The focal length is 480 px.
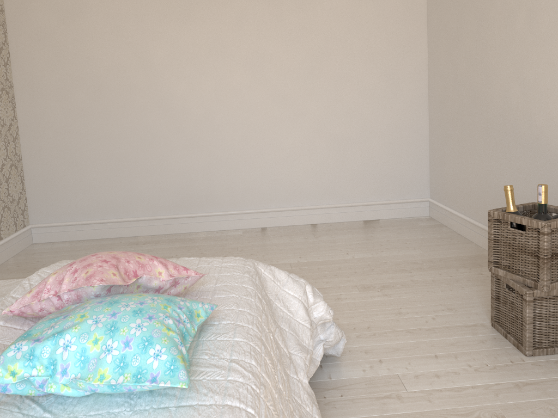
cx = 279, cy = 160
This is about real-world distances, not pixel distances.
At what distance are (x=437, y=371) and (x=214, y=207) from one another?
2.51 meters

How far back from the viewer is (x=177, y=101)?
3884mm

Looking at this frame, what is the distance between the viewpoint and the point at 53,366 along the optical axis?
34.1 inches

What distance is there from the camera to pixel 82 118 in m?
3.85

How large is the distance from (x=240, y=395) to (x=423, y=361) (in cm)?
122

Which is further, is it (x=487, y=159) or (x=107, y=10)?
(x=107, y=10)

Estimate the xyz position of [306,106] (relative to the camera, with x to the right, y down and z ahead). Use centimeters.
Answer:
(23, -44, 396)

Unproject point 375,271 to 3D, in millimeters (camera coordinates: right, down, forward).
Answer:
(575, 665, 2873)

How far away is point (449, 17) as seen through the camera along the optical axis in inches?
139

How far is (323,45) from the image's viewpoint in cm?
392

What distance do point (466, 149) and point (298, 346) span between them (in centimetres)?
238

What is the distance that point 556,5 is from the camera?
2.34 meters

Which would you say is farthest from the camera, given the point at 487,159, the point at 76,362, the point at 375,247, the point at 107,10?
the point at 107,10

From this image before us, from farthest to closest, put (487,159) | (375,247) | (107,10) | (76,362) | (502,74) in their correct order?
(107,10) → (375,247) → (487,159) → (502,74) → (76,362)

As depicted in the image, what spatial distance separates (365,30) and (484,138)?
54.1 inches

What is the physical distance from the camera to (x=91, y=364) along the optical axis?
2.85 ft

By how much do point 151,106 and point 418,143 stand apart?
7.33 ft

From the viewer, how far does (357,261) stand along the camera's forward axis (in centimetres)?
307

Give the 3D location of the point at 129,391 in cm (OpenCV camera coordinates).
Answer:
(-26, 41, 85)

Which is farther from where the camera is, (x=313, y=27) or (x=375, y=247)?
(x=313, y=27)

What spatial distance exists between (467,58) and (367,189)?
4.41 feet

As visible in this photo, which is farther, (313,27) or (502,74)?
(313,27)

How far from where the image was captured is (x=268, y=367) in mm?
1091
